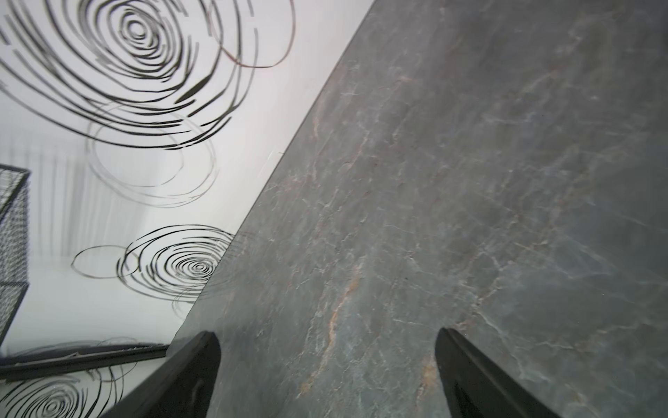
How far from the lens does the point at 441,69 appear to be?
229 mm

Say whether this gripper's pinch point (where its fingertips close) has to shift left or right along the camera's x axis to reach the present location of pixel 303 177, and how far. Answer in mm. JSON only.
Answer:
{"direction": "left", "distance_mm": 39}

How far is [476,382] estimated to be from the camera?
0.235 ft

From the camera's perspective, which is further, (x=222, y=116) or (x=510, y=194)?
(x=222, y=116)

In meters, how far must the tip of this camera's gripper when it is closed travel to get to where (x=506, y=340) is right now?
0.136

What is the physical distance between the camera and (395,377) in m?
0.204

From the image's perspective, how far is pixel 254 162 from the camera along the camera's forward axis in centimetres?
47.4

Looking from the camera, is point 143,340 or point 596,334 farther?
point 143,340

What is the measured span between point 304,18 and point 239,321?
0.487 meters

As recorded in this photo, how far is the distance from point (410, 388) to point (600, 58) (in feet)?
0.834

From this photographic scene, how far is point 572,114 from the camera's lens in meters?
0.152

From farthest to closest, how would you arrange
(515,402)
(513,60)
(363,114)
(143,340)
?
(143,340) → (363,114) → (513,60) → (515,402)

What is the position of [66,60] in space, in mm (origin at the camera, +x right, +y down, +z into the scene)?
(-328, -174, 293)

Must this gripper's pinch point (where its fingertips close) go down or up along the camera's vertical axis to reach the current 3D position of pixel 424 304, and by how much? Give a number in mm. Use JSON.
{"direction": "down", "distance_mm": 26}

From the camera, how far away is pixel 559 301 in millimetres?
140

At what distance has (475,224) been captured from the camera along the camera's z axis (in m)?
0.181

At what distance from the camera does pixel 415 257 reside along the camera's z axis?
212 millimetres

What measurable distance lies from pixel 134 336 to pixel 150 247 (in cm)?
43.6

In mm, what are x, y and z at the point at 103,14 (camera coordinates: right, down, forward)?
(-267, -216, 277)

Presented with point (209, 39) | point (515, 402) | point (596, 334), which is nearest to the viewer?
point (515, 402)

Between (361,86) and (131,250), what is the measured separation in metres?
0.591

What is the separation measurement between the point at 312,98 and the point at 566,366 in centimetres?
42.6

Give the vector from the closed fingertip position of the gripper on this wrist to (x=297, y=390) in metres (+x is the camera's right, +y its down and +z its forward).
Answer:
(-0.037, 0.160, 0.194)

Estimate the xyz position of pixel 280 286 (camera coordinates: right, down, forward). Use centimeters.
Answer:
(-7.3, 11.3, 36.3)

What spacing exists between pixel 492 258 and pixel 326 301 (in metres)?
0.181

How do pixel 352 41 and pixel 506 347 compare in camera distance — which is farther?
pixel 352 41

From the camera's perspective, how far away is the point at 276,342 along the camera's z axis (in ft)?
1.121
